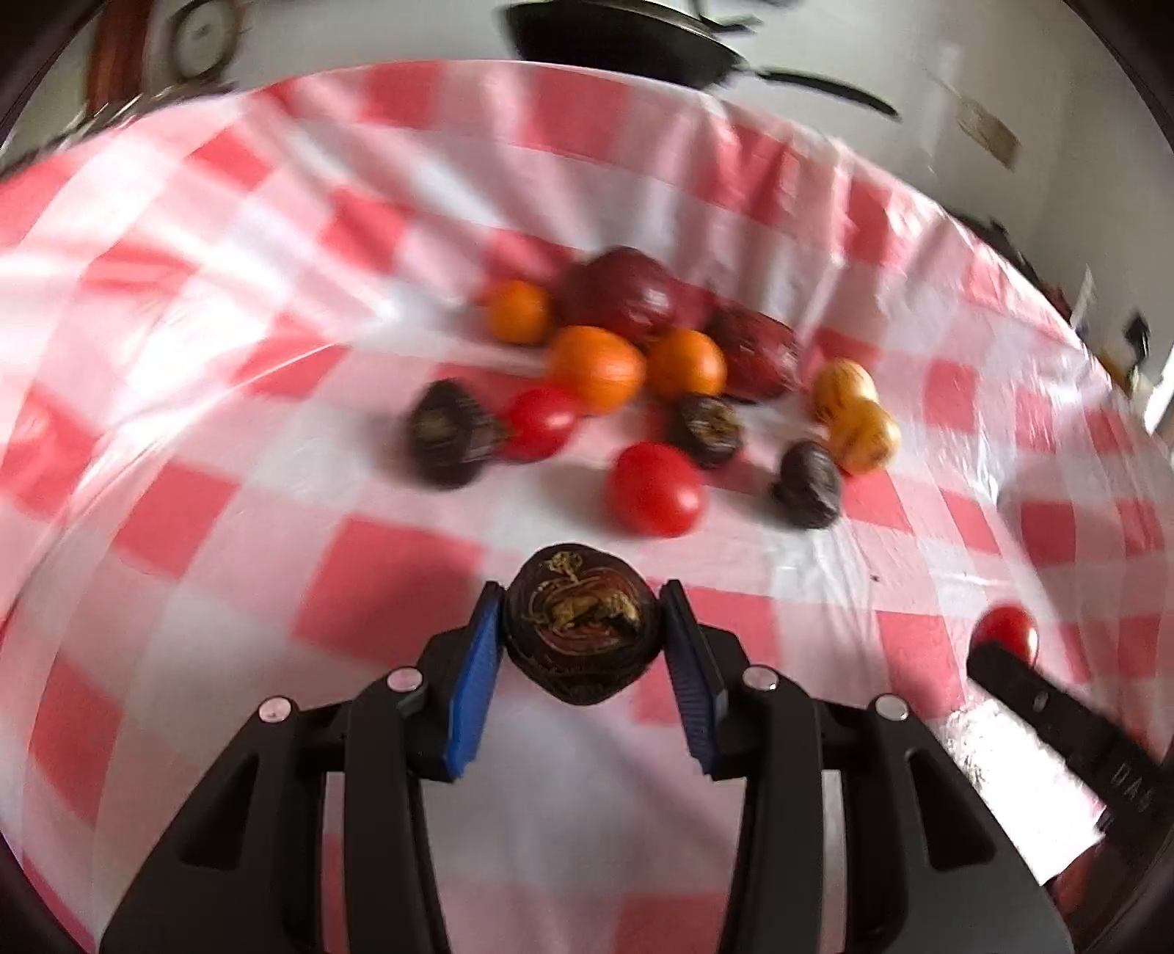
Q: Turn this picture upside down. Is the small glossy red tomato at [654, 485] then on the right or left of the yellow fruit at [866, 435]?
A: right
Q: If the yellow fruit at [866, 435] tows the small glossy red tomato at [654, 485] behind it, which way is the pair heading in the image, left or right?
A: right
